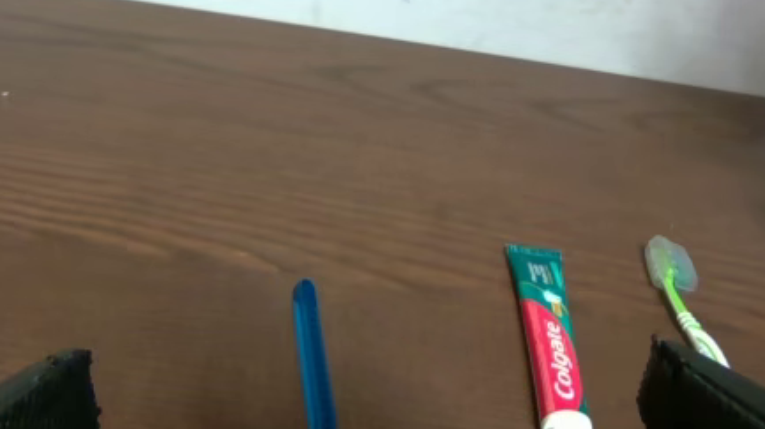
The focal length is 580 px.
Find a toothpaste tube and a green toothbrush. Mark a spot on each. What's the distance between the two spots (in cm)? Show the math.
Toothpaste tube: pixel (536, 262), depth ~ 34.0 cm
Green toothbrush: pixel (674, 274), depth ~ 34.7 cm
Offset across the image ~ 8.7 cm
Depth offset = 34.7 - 34.0 = 0.7 cm
Distance = sqrt(offset across the image**2 + depth offset**2) = sqrt(8.7**2 + 0.7**2) = 8.7 cm
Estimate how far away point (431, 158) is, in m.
0.435
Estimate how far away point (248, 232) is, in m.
0.345
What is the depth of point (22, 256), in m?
0.305
